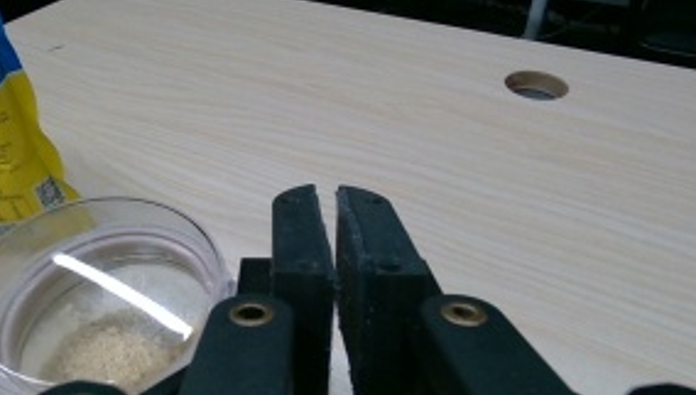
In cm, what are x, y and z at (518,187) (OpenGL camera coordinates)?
(10.8, 0.6, -35.9)

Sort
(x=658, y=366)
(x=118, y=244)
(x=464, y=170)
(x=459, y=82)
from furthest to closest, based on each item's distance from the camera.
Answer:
(x=459, y=82), (x=464, y=170), (x=658, y=366), (x=118, y=244)

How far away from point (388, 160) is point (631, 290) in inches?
6.36

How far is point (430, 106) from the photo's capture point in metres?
0.43

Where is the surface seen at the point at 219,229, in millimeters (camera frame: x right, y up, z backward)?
(-79, -20, -320)

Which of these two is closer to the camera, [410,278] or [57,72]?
[410,278]

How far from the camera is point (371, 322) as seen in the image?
0.260 ft

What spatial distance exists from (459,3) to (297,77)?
5.866 ft

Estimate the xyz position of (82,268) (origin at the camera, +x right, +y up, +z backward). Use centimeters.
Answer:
(-9.5, -2.5, -18.0)

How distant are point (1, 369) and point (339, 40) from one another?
0.45 m

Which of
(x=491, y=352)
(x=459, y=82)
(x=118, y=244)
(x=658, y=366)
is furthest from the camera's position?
(x=459, y=82)

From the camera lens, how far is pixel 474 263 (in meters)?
0.31

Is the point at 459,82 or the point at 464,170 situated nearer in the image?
the point at 464,170

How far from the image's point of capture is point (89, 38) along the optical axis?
1.737ft

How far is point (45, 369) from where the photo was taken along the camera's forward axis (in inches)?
6.54

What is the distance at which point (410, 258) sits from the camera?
0.273 feet

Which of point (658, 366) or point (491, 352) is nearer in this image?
point (491, 352)

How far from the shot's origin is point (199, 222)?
1.066ft

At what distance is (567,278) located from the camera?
11.88 inches

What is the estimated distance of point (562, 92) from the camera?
17.92 inches

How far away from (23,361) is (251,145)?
0.25m

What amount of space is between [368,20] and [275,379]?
1.785ft

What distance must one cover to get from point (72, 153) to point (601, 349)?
358 mm
